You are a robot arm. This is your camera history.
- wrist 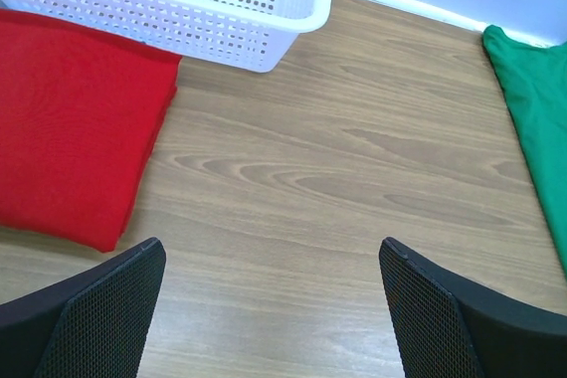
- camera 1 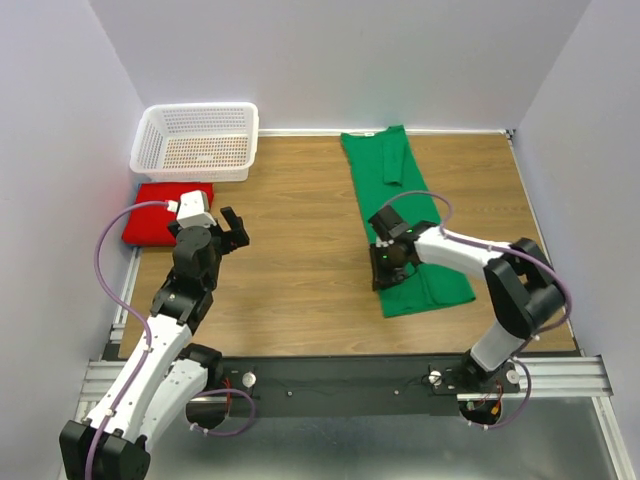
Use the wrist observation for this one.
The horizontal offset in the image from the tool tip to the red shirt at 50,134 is 18.2 cm to the left.
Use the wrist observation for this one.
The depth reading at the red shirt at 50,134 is 30.9 cm.
